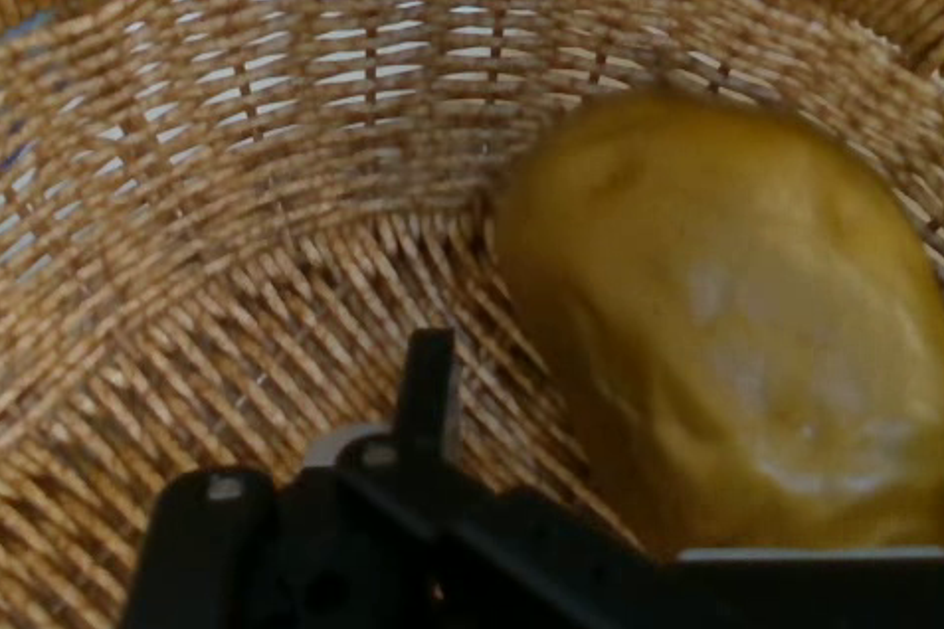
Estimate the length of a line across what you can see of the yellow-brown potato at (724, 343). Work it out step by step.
Real span ≈ 6.1 cm
Endpoints: (571, 410), (925, 256)
Apparent span = √((925 − 571)² + (410 − 256)²) = 386 px
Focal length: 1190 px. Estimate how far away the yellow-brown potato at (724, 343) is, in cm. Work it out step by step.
Depth = focal length × real span / apparent span = 1190 × 6.1 / 386 = 18.8 cm
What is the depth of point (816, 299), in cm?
17.6
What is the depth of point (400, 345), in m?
0.22
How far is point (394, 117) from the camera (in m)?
0.23
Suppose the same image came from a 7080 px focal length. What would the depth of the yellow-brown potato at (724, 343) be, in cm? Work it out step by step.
Depth = focal length × real span / apparent span = 7080 × 6.1 / 386 = 111.9 cm
